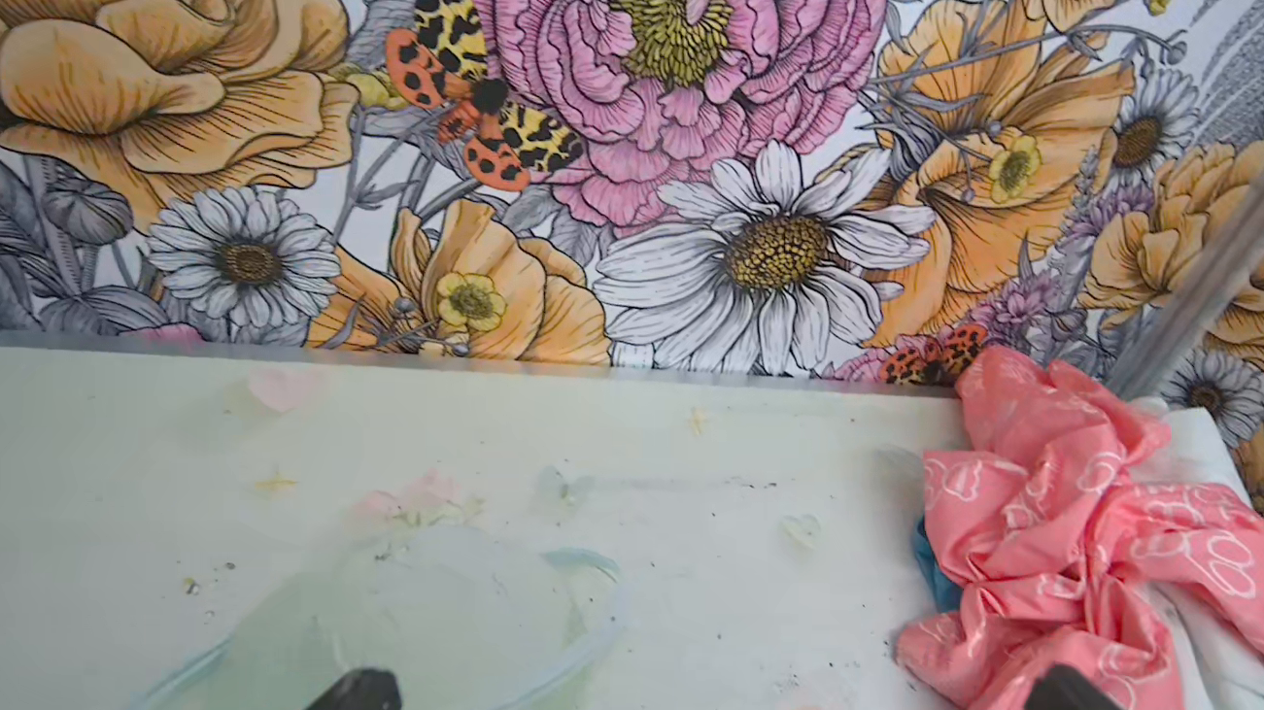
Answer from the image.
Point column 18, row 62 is 18.0 centimetres above the table.
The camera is 38.3 centimetres above the table.
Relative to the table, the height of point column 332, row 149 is 15.5 centimetres.
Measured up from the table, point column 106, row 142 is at 13.6 centimetres.
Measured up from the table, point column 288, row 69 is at 20.6 centimetres.
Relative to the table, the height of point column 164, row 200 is 9.9 centimetres.
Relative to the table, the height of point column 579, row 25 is 27.5 centimetres.
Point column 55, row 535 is 0.0 centimetres above the table.
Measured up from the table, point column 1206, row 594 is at 13.4 centimetres.
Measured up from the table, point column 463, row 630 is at 0.0 centimetres.
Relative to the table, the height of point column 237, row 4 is 24.0 centimetres.
